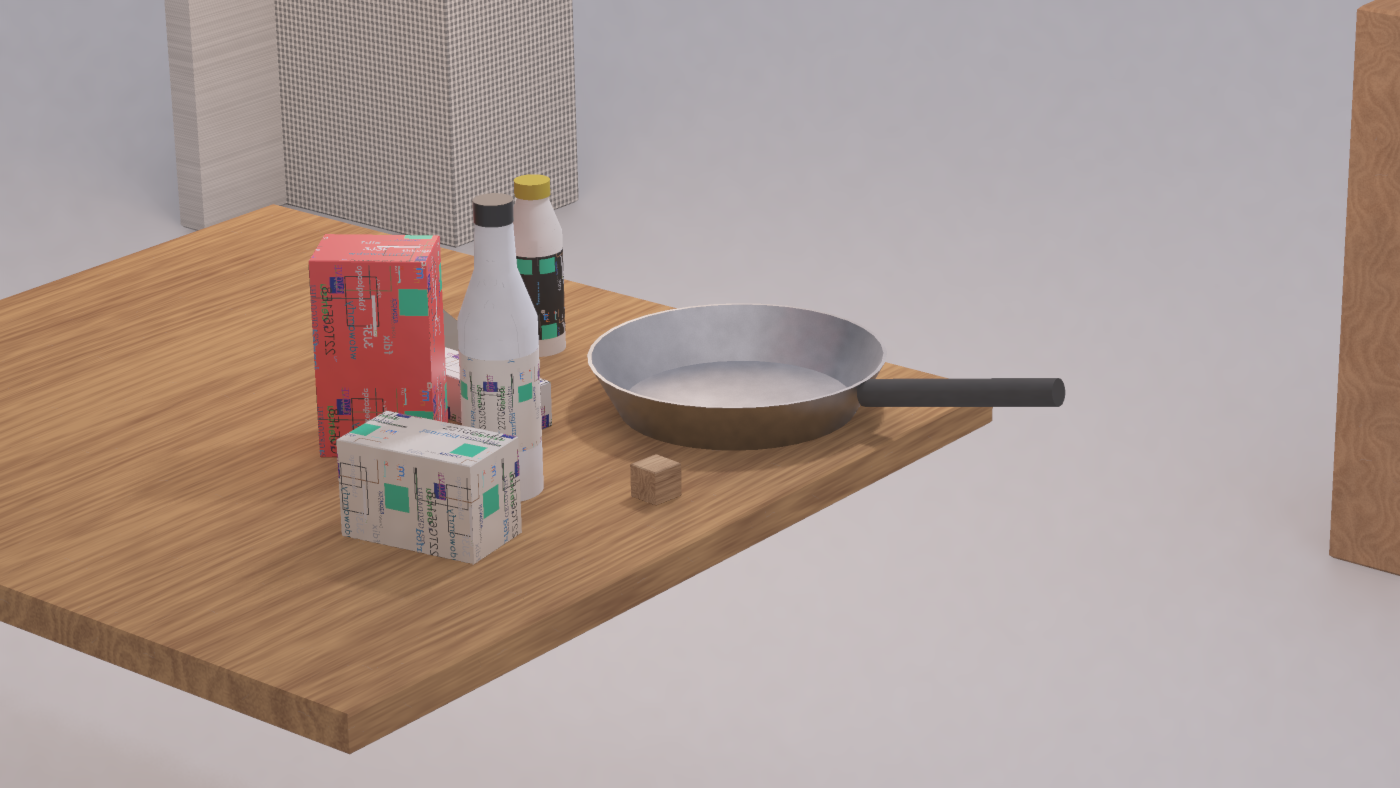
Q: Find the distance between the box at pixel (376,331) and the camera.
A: 2.72 m
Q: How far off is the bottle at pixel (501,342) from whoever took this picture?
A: 2.62 m
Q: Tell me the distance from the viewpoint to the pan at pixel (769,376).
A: 2.90 m
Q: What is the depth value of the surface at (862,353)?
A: 2.87 m
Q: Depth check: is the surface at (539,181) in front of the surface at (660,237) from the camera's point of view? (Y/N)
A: Y
